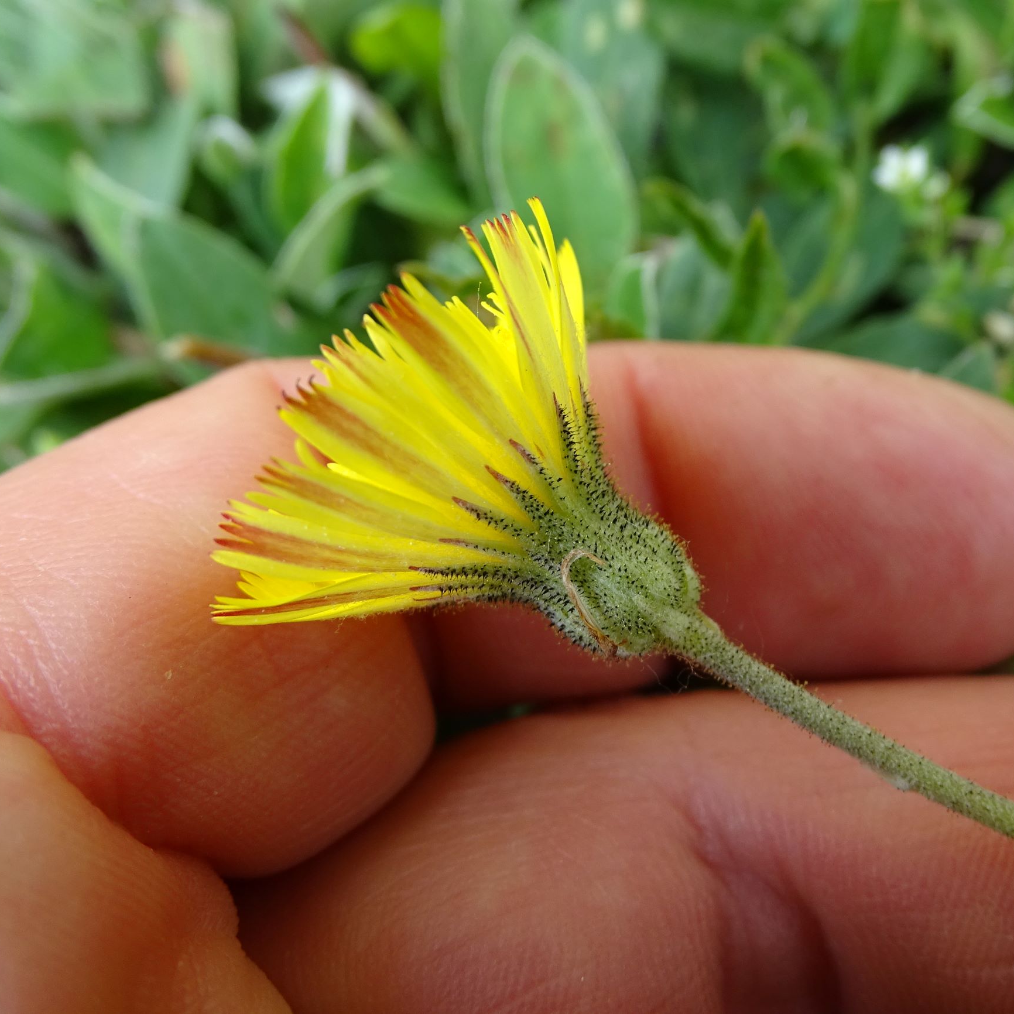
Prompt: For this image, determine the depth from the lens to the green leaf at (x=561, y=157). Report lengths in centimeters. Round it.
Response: The camera is 16 cm from the green leaf at (x=561, y=157).

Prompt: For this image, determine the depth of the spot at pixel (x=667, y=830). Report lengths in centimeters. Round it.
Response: The camera is 13 cm from the spot at pixel (x=667, y=830).

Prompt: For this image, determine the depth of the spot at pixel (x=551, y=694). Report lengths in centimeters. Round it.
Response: The camera is 14 cm from the spot at pixel (x=551, y=694).

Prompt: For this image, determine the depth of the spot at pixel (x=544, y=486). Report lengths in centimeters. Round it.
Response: The camera is 10 cm from the spot at pixel (x=544, y=486).

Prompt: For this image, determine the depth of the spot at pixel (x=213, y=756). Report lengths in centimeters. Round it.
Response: The camera is 11 cm from the spot at pixel (x=213, y=756).

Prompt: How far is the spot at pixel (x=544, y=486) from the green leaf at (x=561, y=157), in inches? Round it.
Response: Estimated: 3 in.

